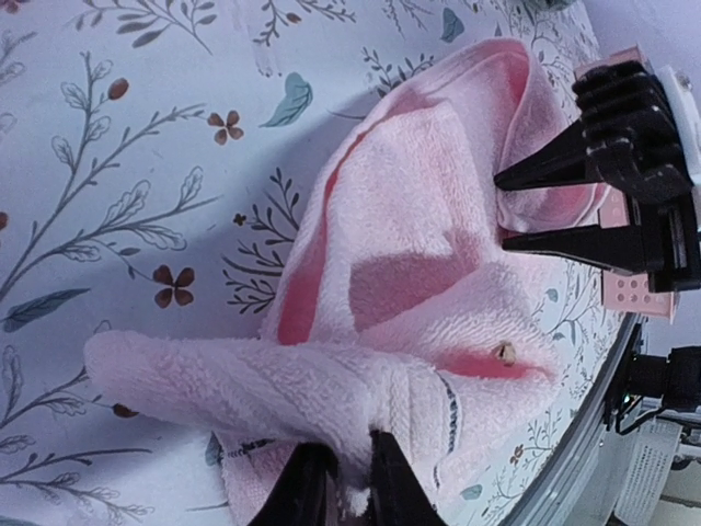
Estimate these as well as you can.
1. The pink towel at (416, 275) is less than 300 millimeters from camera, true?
Yes
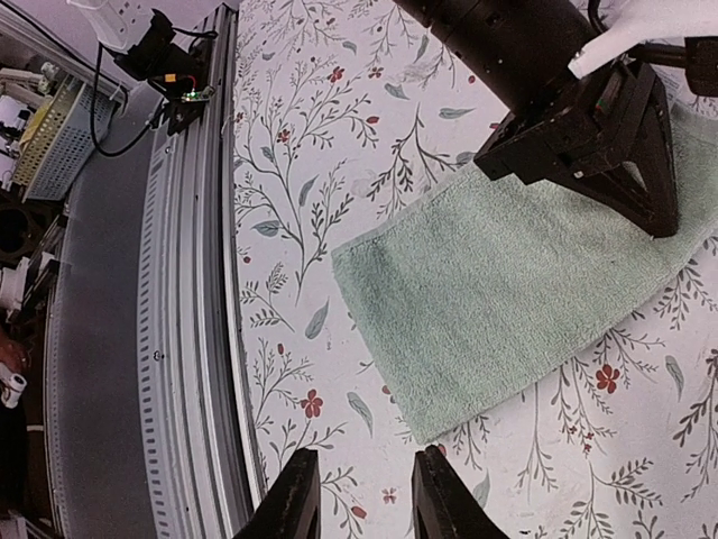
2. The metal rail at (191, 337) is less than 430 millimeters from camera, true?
Yes
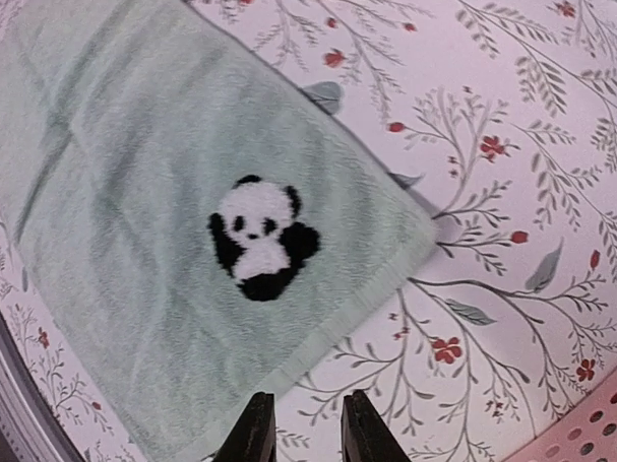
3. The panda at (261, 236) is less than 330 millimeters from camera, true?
Yes
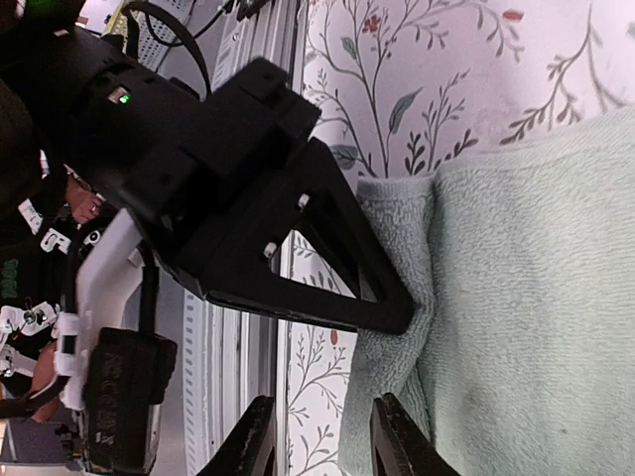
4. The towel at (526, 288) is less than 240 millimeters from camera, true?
Yes
